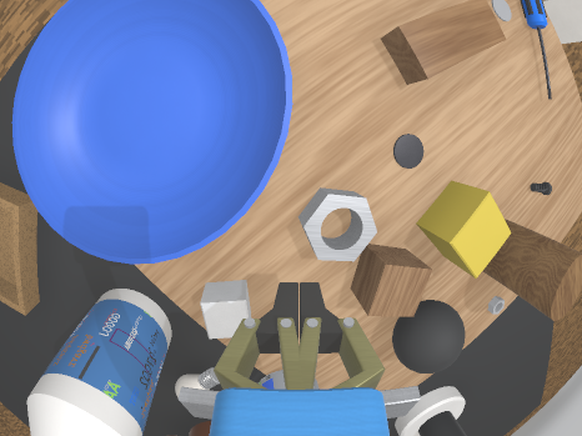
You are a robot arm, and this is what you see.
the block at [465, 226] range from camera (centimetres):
14.5
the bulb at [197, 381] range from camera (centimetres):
18.2
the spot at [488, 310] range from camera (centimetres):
22.3
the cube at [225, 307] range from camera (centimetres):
15.5
